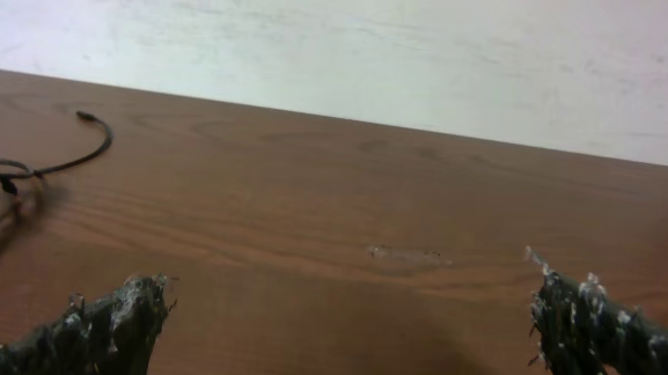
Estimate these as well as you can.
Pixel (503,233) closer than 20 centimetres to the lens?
no
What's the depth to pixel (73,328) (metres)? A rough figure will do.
Close to 0.07 metres.
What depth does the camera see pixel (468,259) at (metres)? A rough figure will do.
Maybe 0.35 metres.
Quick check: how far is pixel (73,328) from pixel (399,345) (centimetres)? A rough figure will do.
Straight line: 24 centimetres.
